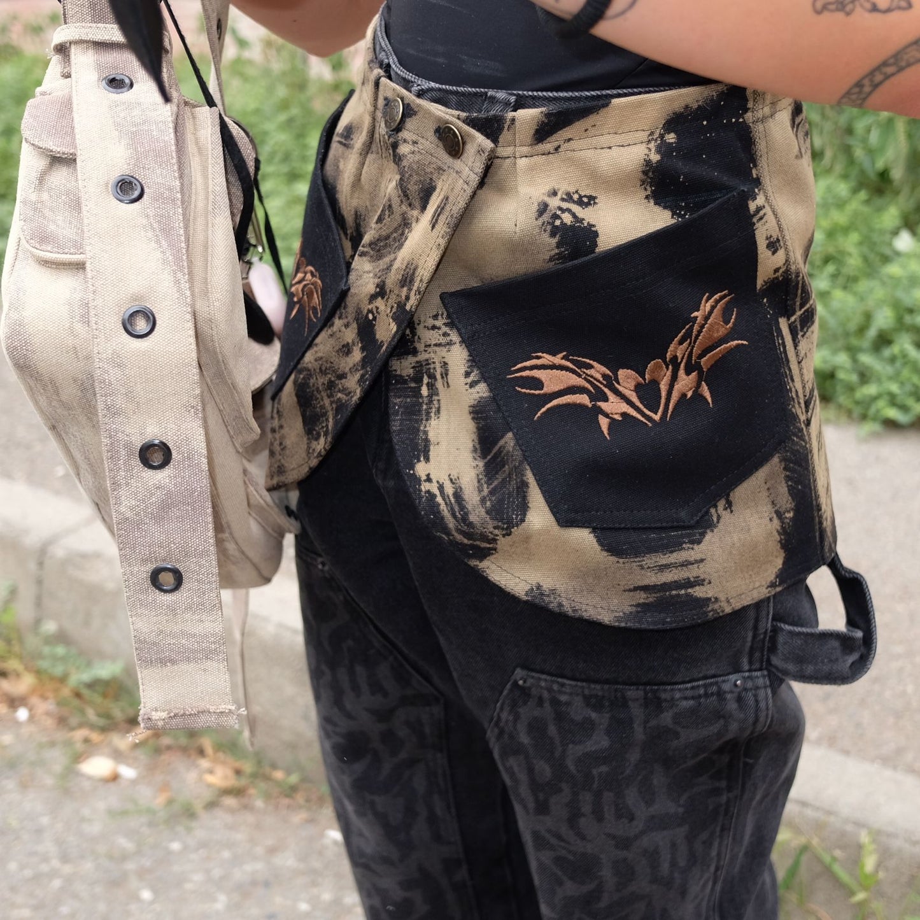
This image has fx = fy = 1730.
Give me the width of the tie-dye belt skirt seen at x=575, y=339, please. Measure in cm.
Answer:
39.3
Exceeds 2 centimeters in width: the waistband seen at x=549, y=109?
Answer:
Yes.
Distance of the waistband seen at x=549, y=109 relative to the belt loop seen at x=829, y=643? Measure in cm.
Answer:
36.9
